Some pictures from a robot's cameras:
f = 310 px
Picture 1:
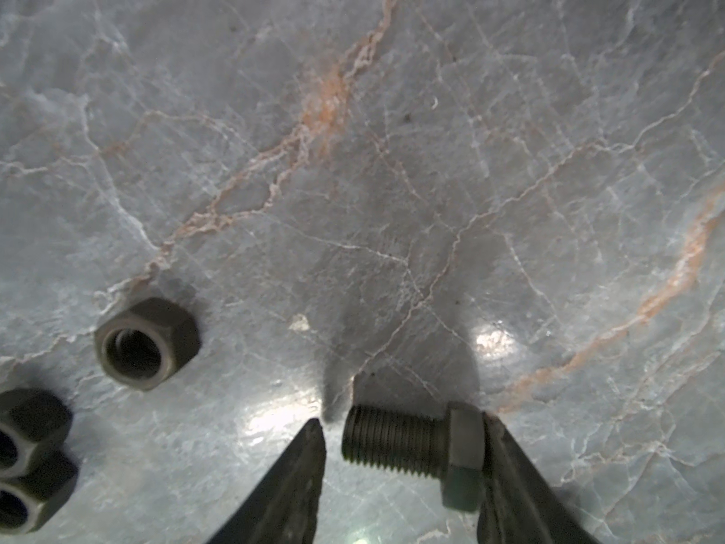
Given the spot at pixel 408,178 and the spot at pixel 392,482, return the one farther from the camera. The spot at pixel 392,482
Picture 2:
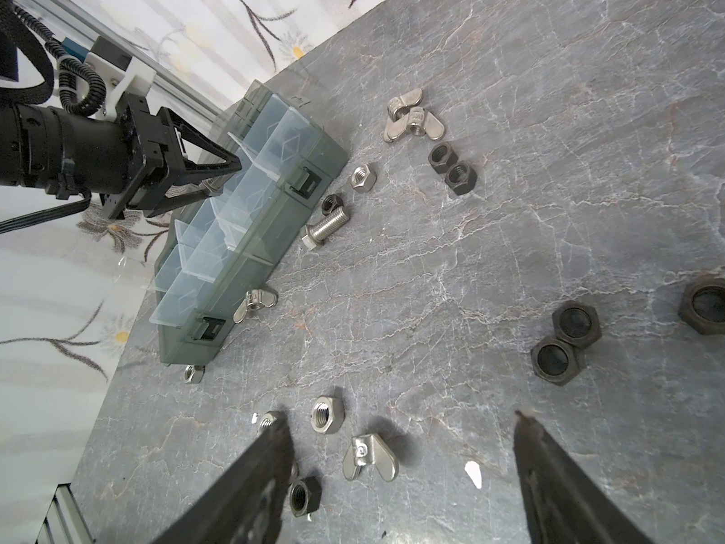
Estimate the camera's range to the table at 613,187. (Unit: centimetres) 15.9 cm
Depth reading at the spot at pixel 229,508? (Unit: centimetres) 7.0 cm
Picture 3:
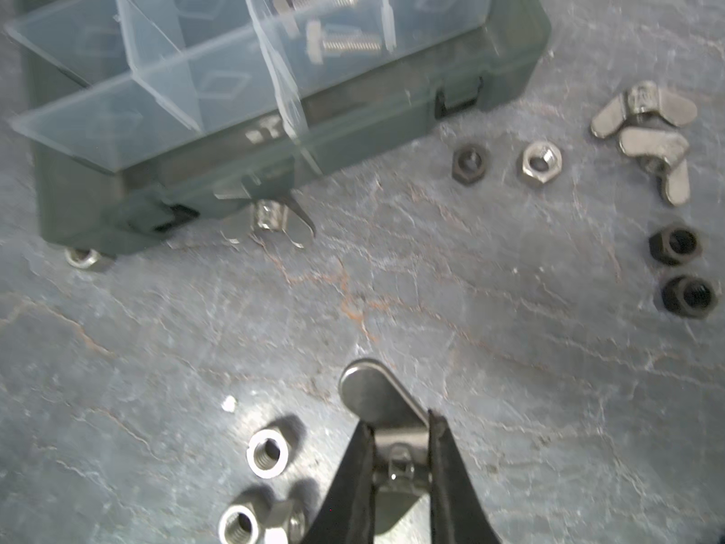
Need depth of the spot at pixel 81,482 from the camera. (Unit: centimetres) 22.1 cm
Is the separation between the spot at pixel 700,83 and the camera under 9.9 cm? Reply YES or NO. NO
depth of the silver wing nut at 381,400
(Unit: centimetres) 8.6 cm
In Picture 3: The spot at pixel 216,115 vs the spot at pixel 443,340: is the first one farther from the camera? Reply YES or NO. YES
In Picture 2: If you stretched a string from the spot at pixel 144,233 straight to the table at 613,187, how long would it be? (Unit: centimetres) 79.8 cm
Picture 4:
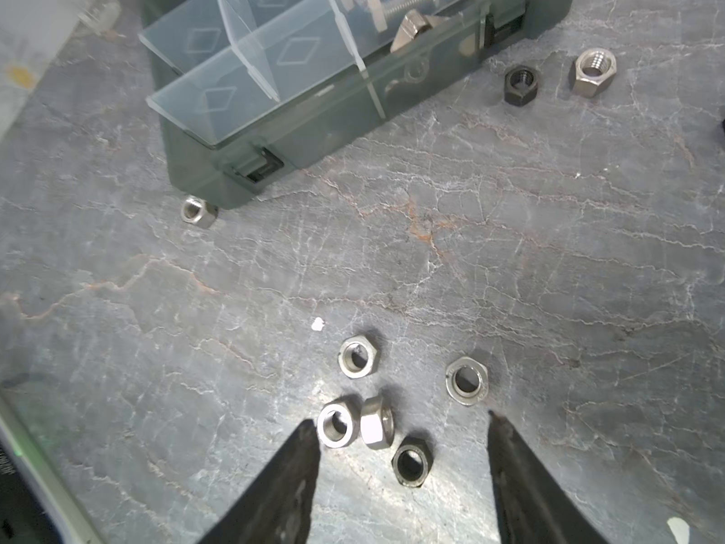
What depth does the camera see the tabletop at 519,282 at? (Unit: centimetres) 17.8 cm
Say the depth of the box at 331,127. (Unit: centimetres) 21.4 cm
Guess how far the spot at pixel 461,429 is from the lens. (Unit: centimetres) 17.7 cm
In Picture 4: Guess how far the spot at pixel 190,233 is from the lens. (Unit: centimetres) 28.0 cm
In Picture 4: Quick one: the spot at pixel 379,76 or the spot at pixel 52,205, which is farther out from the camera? The spot at pixel 52,205
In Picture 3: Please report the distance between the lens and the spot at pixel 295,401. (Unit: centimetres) 19.8 cm
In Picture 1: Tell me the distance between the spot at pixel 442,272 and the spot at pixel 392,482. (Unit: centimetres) 7.4 cm
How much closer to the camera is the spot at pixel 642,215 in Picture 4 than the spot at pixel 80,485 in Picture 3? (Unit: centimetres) 6.1 cm
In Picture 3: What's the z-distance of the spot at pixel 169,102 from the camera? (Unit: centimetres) 20.1 cm
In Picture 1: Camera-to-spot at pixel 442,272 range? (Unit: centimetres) 8.9 cm
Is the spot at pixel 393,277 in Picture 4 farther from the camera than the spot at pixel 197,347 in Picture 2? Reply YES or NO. NO
